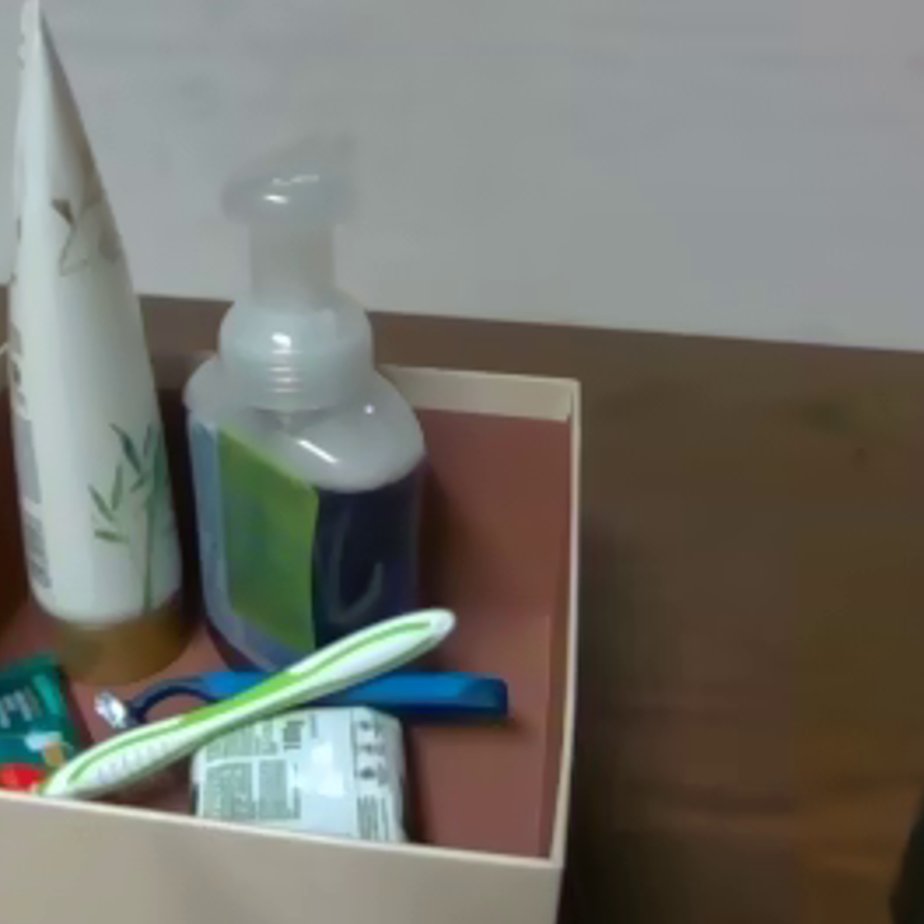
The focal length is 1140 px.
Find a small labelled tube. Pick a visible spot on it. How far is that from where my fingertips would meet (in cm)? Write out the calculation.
Where the fingertips would meet: pixel (333, 874), depth ~ 9.5 cm
Small labelled tube: pixel (302, 778), depth ~ 28.8 cm
Forward = object depth - fingertip depth = 28.8 - 9.5 = 19.3 cm
Right of the fingertips ~ -0.8 cm
Down from the fingertips ~ 4.7 cm
Total distance = sqrt(forward**2 + right**2 + down**2) = sqrt(19.3**2 + (-0.8)**2 + 4.7**2) = 19.9 cm
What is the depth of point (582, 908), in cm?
29.0
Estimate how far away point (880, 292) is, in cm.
56.3
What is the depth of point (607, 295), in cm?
59.4
